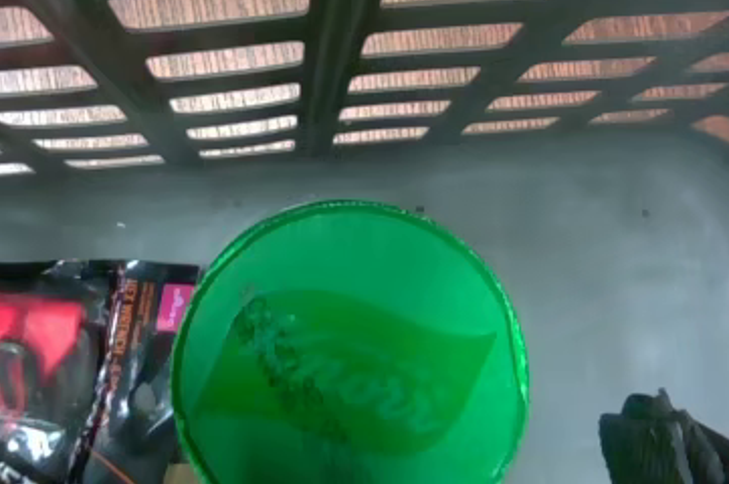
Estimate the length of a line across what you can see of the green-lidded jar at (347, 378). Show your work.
True span: about 6.4 cm
Opposite edges: (192, 301), (509, 459)
Span in pixels = sqrt((509 - 192)^2 + (459 - 301)^2) = 354 px
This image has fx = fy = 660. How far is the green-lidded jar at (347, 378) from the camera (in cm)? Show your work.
Distance = focal length * true span / span in pixels = 660 * 6.4 / 354 = 11.9 cm
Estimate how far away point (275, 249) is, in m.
0.12
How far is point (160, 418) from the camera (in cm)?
18.8
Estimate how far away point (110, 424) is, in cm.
18.5
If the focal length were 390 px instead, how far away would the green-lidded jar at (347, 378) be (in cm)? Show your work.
Distance = focal length * true span / span in pixels = 390 * 6.4 / 354 = 7.1 cm
